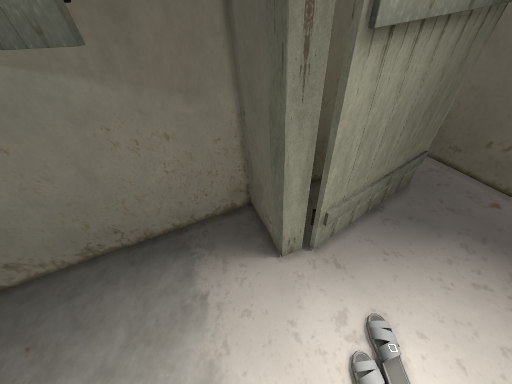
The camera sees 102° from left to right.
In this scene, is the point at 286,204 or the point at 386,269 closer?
the point at 286,204

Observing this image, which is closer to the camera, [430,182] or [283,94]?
[283,94]

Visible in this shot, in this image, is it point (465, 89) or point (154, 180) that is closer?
point (154, 180)

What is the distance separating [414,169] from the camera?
134.3cm

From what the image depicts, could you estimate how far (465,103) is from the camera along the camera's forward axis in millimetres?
1379

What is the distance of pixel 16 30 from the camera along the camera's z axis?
1.467ft

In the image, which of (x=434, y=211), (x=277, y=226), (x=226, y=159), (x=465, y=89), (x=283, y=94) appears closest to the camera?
(x=283, y=94)

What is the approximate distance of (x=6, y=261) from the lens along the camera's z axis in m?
1.003

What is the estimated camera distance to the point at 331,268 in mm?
1053

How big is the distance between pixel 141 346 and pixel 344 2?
1.693 meters

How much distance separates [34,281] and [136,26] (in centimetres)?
136.9

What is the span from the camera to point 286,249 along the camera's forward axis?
1084mm

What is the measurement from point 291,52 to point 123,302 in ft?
4.059

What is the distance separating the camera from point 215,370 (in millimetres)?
789

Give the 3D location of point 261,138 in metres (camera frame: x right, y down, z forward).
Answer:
(0.023, -0.220, 0.853)

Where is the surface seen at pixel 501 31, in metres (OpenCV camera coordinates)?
(1.353, -0.885, 1.145)

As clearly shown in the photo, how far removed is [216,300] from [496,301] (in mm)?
1223

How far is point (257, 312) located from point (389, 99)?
39.38 inches

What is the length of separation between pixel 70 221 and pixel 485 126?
2.449 metres

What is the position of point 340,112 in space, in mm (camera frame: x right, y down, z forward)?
(255, -240, 628)

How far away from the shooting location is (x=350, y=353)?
798 millimetres

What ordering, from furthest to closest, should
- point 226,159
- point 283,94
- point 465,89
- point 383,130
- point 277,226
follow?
point 465,89
point 226,159
point 277,226
point 383,130
point 283,94

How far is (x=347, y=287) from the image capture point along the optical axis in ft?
3.213
